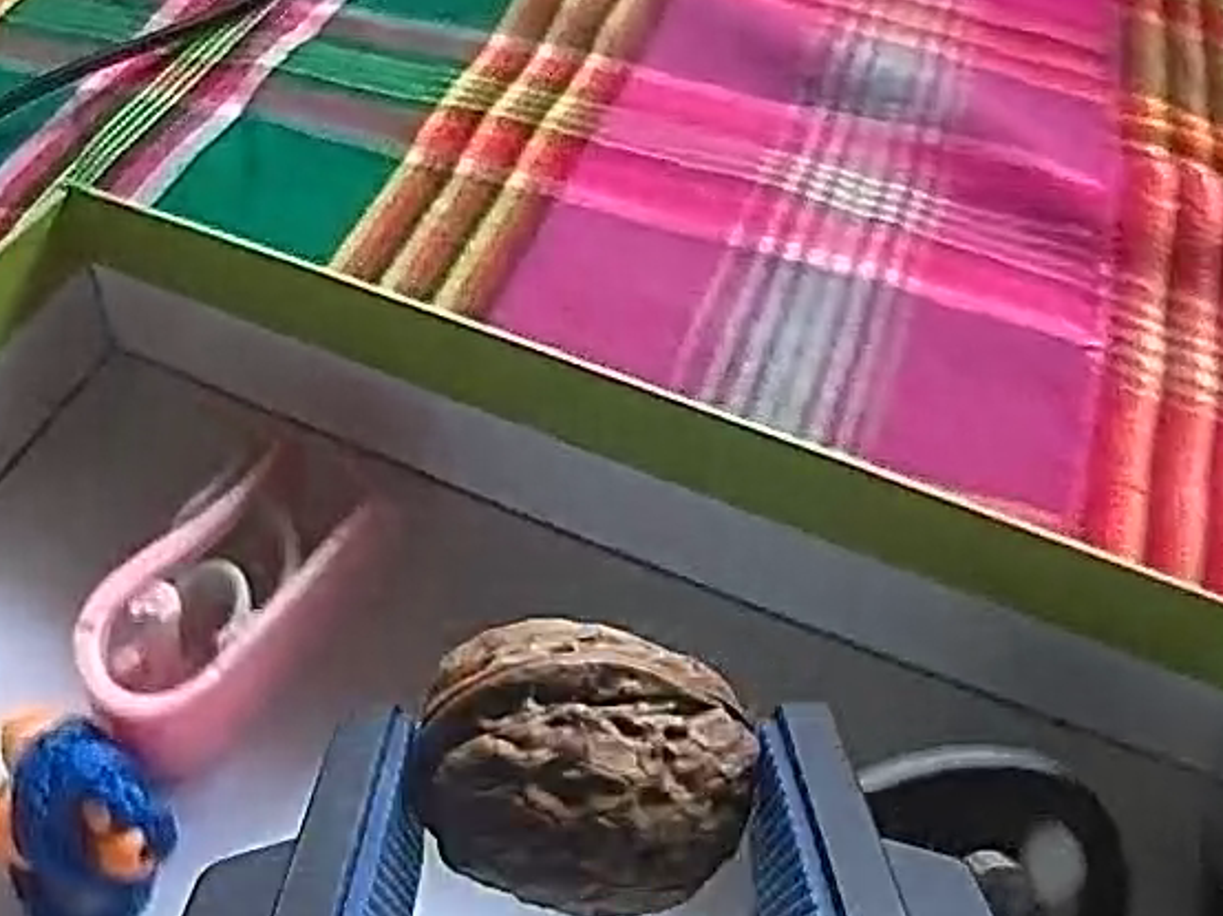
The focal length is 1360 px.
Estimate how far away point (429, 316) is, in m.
0.171
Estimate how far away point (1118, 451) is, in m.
0.203
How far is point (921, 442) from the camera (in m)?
0.203
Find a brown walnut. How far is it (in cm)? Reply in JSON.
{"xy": [586, 764], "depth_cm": 10.9}
